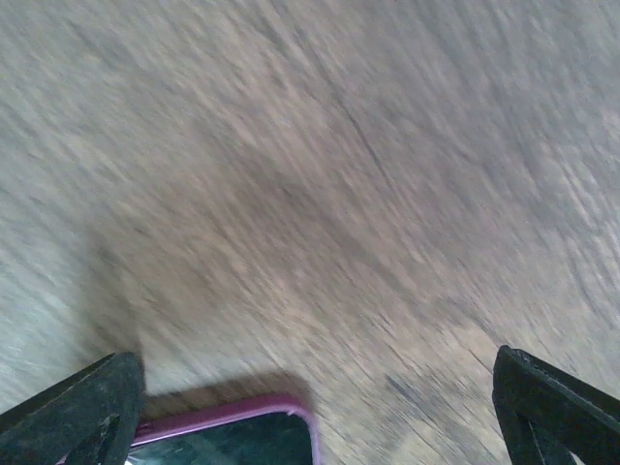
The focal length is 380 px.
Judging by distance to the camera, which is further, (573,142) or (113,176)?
(573,142)

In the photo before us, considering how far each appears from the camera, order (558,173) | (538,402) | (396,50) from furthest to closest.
(558,173) > (396,50) > (538,402)

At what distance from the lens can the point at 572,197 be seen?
12.7cm

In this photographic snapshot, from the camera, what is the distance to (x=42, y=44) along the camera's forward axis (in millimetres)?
83

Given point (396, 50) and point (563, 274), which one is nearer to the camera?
point (396, 50)

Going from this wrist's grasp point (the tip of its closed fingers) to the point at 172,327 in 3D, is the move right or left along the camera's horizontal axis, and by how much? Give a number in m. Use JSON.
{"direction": "left", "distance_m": 0.038}

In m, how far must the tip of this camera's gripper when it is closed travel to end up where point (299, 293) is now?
0.022

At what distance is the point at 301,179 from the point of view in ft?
0.335

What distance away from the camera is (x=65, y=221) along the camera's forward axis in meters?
0.089

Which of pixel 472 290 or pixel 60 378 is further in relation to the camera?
pixel 472 290

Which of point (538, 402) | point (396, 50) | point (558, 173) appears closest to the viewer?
point (538, 402)

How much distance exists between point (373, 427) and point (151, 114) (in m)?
0.111

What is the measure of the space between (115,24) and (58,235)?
0.051 metres

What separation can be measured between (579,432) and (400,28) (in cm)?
10.1

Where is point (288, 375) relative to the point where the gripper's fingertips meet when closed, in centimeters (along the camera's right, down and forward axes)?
(-0.8, 0.6, 1.4)

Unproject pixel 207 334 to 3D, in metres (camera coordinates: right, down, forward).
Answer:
(-0.028, 0.027, 0.102)

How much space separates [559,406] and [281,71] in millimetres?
95

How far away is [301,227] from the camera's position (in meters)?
0.104

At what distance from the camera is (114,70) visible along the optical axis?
87 millimetres

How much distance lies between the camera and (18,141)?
84 mm

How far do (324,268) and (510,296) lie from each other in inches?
2.63

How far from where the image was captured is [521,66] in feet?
0.377

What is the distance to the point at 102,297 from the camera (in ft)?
0.307

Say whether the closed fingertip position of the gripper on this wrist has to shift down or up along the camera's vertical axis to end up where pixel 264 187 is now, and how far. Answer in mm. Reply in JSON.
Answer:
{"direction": "up", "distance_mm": 47}

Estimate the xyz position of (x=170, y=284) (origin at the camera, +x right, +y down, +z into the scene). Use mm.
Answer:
(-37, 12, 97)

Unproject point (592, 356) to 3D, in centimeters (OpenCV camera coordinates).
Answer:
(10.4, 4.5, 14.1)
